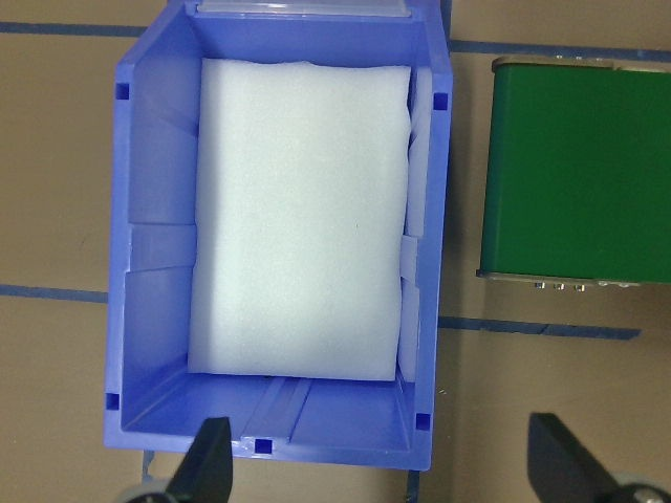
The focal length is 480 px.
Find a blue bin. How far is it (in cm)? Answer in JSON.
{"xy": [285, 418], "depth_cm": 32.1}
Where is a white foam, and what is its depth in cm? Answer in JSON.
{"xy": [304, 140], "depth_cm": 38.2}
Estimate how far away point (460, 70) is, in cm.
40.8
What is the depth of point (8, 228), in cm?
43.6
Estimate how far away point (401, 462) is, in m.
0.29
